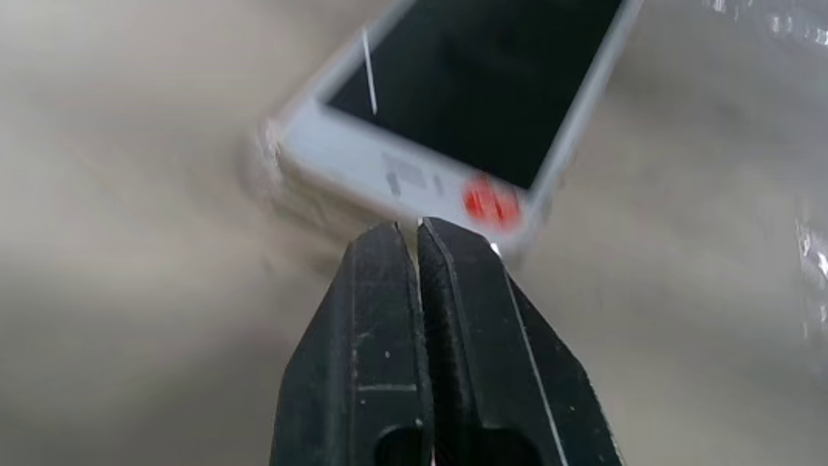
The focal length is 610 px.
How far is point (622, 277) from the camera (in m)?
0.130
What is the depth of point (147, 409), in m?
0.091
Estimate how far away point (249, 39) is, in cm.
14.7
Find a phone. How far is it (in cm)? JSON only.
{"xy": [404, 137], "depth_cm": 13.1}
